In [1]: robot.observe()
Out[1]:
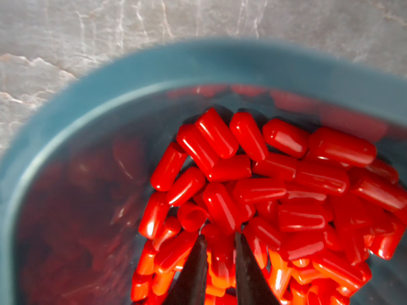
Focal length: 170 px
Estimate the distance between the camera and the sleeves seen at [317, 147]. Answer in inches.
Maybe 2.8 in.
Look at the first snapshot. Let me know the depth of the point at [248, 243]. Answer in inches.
The point at [248, 243] sits about 3.4 in away.
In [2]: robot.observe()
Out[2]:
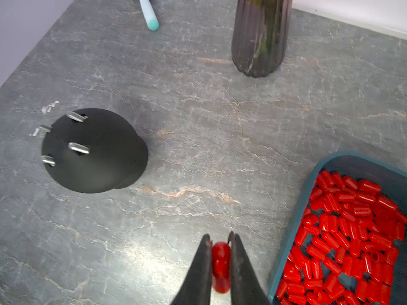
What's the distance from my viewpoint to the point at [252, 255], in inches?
About 10.0 in.
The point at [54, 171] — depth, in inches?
I'd estimate 9.0 in.
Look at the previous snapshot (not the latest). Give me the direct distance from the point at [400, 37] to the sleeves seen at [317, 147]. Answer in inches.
I'd say 2.4 in.
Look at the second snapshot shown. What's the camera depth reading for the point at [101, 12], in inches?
17.7 in or so.
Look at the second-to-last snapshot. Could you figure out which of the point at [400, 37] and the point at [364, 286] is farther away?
The point at [364, 286], it's more distant.
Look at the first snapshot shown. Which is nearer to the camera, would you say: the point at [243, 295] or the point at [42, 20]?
I'd say the point at [243, 295].
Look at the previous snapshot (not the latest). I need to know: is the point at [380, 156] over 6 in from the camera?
No
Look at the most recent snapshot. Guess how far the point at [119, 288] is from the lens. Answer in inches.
About 11.0 in from the camera.
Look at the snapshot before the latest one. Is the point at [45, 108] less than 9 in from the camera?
Yes
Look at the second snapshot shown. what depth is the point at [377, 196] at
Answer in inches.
I'd say 8.9 in.
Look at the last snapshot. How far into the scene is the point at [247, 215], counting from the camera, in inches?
Estimated at 10.6 in.
